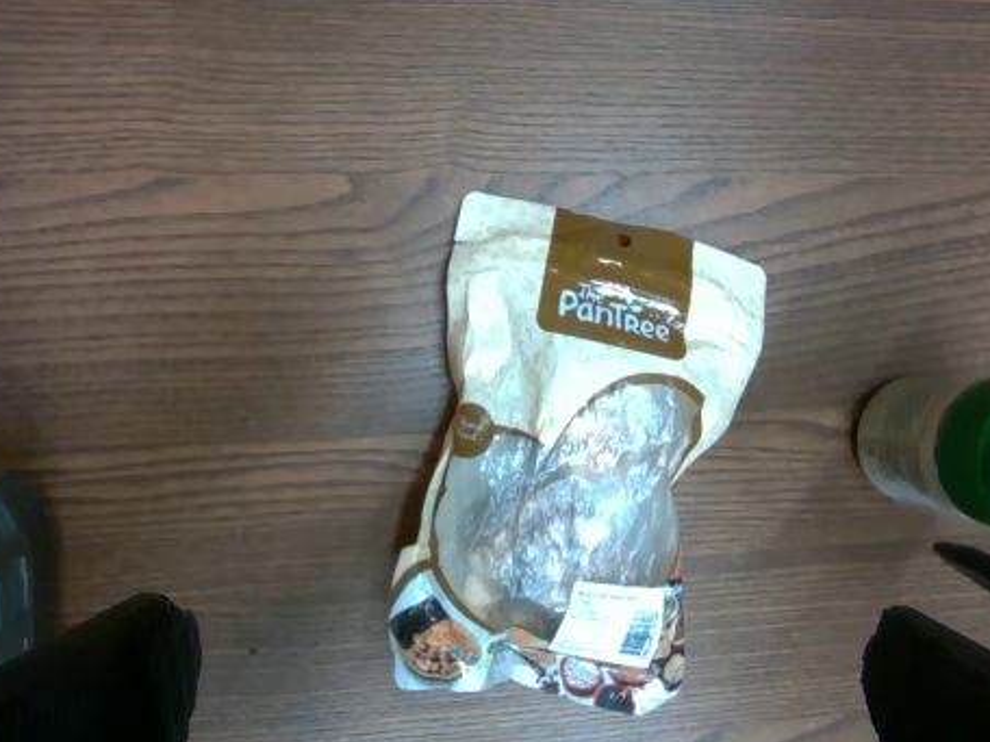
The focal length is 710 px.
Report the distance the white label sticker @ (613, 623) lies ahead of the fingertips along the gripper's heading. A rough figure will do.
The white label sticker @ (613, 623) is 0.17 metres ahead.
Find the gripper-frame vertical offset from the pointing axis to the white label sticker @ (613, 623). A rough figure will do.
The TCP, moving up or down in the gripper's own frame to center on the white label sticker @ (613, 623), needs to go 0.16 metres down.
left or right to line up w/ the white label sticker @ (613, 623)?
Hmm, right.
